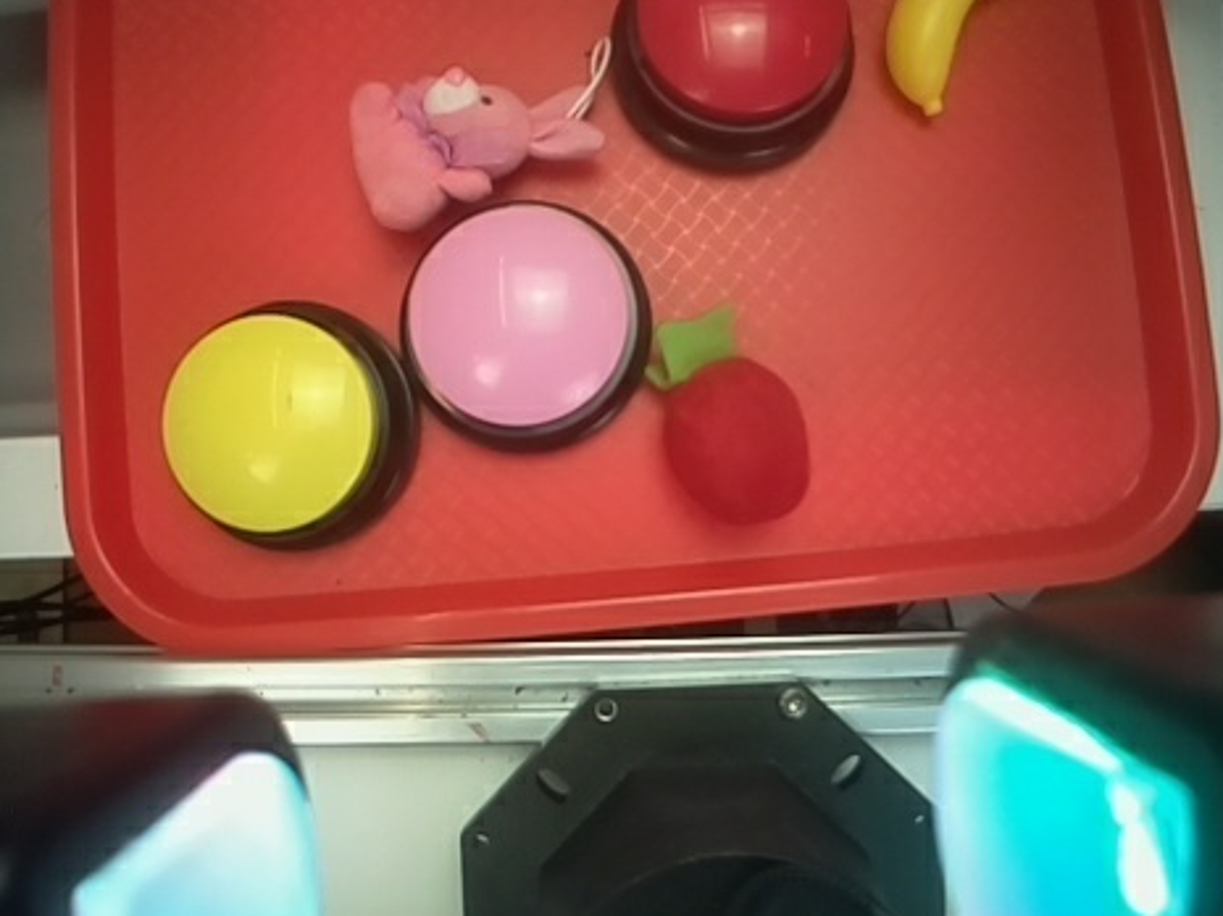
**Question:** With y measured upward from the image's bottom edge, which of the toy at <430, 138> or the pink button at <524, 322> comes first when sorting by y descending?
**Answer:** the toy

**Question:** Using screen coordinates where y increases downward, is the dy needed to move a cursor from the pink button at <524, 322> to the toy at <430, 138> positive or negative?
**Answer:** negative

